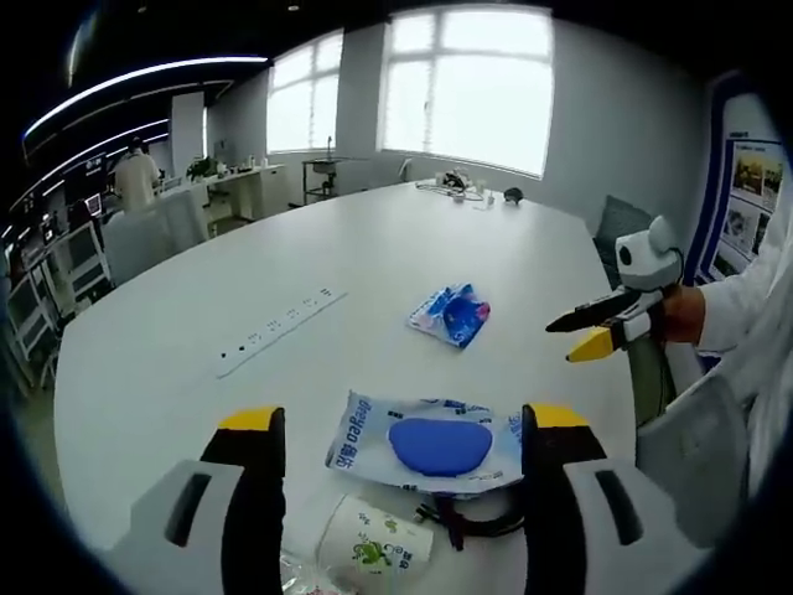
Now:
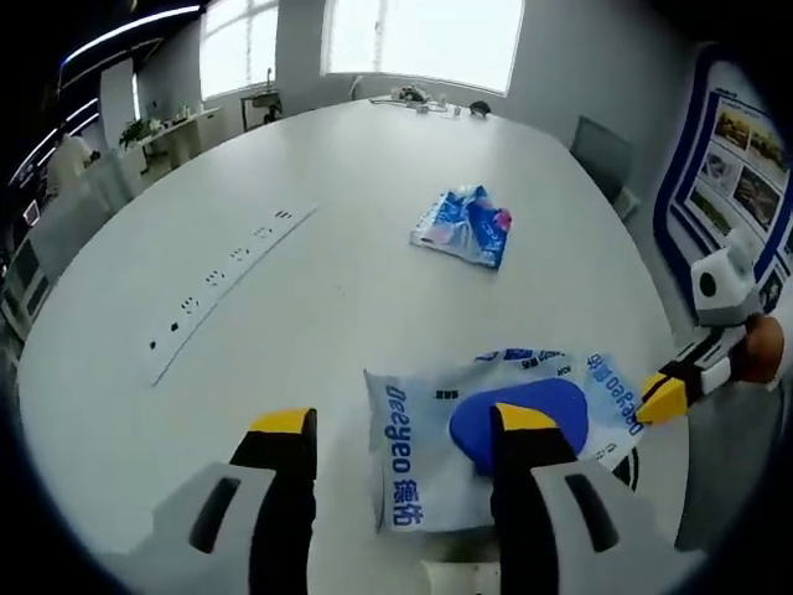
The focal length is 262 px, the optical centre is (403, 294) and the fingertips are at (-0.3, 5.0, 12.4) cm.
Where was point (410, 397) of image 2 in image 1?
[373, 409]
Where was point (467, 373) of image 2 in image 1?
[414, 407]
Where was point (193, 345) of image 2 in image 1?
[247, 368]
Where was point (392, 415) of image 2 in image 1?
[356, 412]
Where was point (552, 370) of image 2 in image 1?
[475, 418]
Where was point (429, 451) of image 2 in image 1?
[371, 437]
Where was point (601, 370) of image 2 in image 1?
[518, 426]
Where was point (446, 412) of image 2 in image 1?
[391, 422]
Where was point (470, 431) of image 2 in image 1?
[399, 434]
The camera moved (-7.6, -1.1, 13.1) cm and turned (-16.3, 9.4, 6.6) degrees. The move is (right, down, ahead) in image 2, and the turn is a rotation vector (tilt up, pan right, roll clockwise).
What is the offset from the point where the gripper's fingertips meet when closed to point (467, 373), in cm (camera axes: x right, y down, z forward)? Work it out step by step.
Same point in image 1: (414, 407)
Lens distortion: small
With the camera's turn undone = (414, 407) rotated by (16.3, -9.4, -6.6) degrees = (379, 327)
Parallax in x = 379 - 467 = -88 px
Pixels from centre = 379 - 403 = -24 px
Depth = (focal length · move right - pixels from centre · move ahead) / parallax = (262 · (-7.6) - (-24) · 13.1) / (-88) = (-1991.2 - (-314.4)) / (-88) = -1676.8 / (-88) = 19.1 cm
Right of the camera ≈ 4.9 cm
Down from the camera ≈ 6.1 cm
Offset = (right, down, depth) - fingertips = (4.9, 6.1, 19.1) - (-0.3, 5.0, 12.4) = (5.2, 1.1, 6.7) cm
Would closing now pinch that exact spot? no
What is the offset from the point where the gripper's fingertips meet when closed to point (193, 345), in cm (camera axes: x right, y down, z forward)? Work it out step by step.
Same point in image 1: (247, 368)
Lens distortion: too large to triangulate
Depth ≈ 17.6 cm
Right of the camera ≈ -18.9 cm
Down from the camera ≈ 4.5 cm
Offset = (right, down, depth) - fingertips = (-18.9, 4.5, 17.6) - (-0.3, 5.0, 12.4) = (-18.6, -0.5, 5.2) cm
Would closing now pinch that exact spot? no
